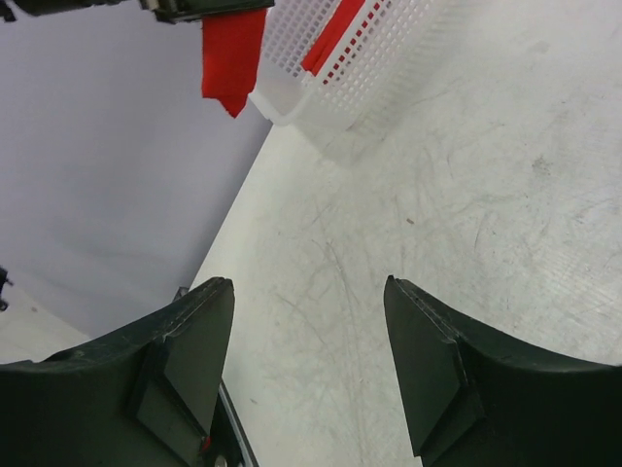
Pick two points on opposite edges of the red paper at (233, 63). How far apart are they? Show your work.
Physical size ≈ 4.7 cm
Endpoints: (203, 63), (258, 63)
Size in the image = 258 - 203 = 55 px
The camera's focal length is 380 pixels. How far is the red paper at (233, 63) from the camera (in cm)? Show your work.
Depth = focal length · physical size / size in the image = 380 · 4.7 / 55 = 32.5 cm
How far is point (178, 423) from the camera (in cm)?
9.1
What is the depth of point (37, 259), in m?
0.635
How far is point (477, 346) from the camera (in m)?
0.077
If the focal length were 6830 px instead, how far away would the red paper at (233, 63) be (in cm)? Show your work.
Depth = focal length · physical size / size in the image = 6830 · 4.7 / 55 = 583.7 cm
